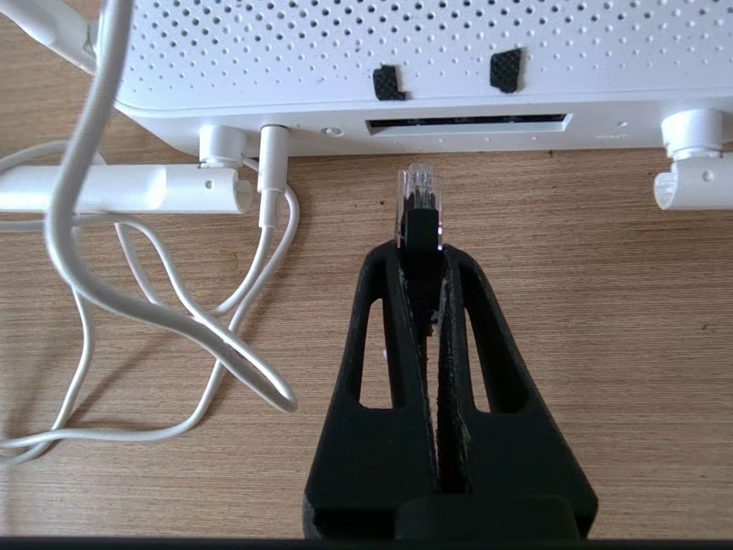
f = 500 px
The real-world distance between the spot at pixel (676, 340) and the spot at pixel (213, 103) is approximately 14.9cm.
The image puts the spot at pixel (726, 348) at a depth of 13.8cm.
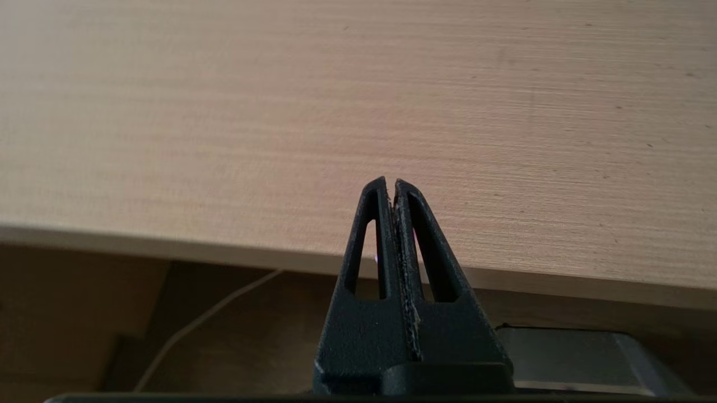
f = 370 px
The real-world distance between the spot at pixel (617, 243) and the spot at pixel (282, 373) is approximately 89.0cm.
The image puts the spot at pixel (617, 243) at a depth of 20.7cm.
